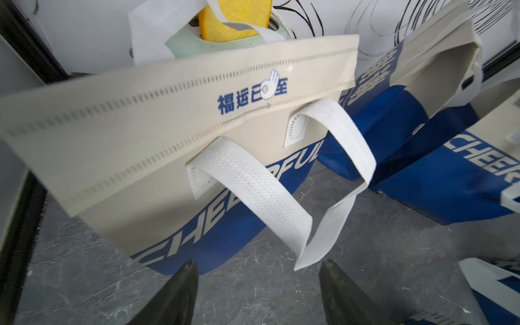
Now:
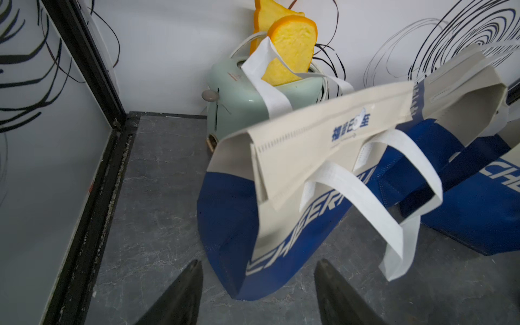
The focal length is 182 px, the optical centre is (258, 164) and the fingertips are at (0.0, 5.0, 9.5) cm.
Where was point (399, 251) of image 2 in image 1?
[300, 241]
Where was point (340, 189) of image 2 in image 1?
[220, 176]
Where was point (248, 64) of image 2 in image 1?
[149, 9]
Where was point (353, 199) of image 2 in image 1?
[237, 189]
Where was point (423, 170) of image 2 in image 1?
[353, 149]
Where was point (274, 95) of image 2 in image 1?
[155, 50]
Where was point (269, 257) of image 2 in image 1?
[163, 247]
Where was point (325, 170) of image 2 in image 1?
[214, 151]
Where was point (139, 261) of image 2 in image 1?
[80, 239]
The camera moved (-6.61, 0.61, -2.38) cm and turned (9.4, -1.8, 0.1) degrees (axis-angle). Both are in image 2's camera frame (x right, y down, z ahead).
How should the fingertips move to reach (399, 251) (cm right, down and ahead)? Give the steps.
Match in image 1: (300, 241)
Lens distortion: small
With the camera's turn undone = (300, 241) rotated by (-9.4, 1.8, -0.1) degrees = (310, 280)
Disparity in x = 310 - 399 = -89 px
Pixels from centre = 310 - 258 = 52 px
Depth = (focal length · move right - pixels from centre · move ahead) / disparity = (182 · (-6.61) - 52 · (-2.38)) / (-89) = (-1203.02 - (-123.76)) / (-89) = -1079.26 / (-89) = 12.1 cm
Right of the camera ≈ 9.4 cm
Down from the camera ≈ 5.5 cm
From the fingertips = (right, down, depth) - fingertips = (9.4, 5.5, 12.1) - (0.0, 5.0, 9.5) = (9.4, 0.5, 2.6) cm
Between the fingers? no
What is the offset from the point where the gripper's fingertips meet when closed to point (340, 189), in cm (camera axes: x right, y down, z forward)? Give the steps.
Match in image 1: (220, 176)
Lens distortion: small
With the camera's turn undone = (220, 176) rotated by (-9.4, 1.8, -0.1) degrees = (225, 206)
Disparity in x = 225 - 340 = -115 px
Pixels from centre = 225 - 258 = -33 px
Depth = (focal length · move right - pixels from centre · move ahead) / disparity = (182 · (-6.61) - (-33) · (-2.38)) / (-115) = (-1203.02 - 78.54) / (-115) = -1281.56 / (-115) = 11.1 cm
Right of the camera = (x - centre x) · depth / focal length = (340 - 258) · 11.1 / 182 = 5.0 cm
Down from the camera = (y - centre y) · depth / focal length = (189 - 164) · 11.1 / 182 = 1.5 cm
From the fingertips = (right, down, depth) - fingertips = (5.0, 1.5, 11.1) - (0.0, 5.0, 9.5) = (5.0, -3.5, 1.6) cm
Between the fingers? no
